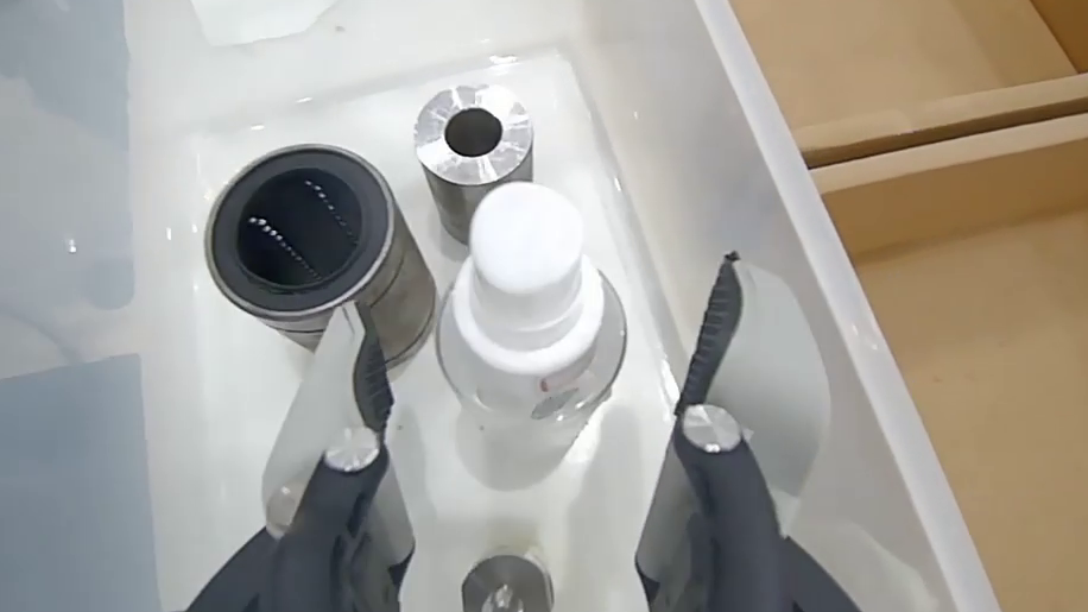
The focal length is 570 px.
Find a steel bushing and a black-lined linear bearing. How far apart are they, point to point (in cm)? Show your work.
Steel bushing: pixel (473, 159), depth ~ 17.6 cm
Black-lined linear bearing: pixel (315, 253), depth ~ 19.1 cm
Offset in the image plane ~ 6.2 cm
Depth offset = 19.1 - 17.6 = 1.5 cm
Total distance = sqrt(offset in the image plane**2 + depth offset**2) = sqrt(6.2**2 + 1.5**2) = 6.4 cm
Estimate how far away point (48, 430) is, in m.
0.139
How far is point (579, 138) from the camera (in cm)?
23.6
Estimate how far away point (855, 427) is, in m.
0.115
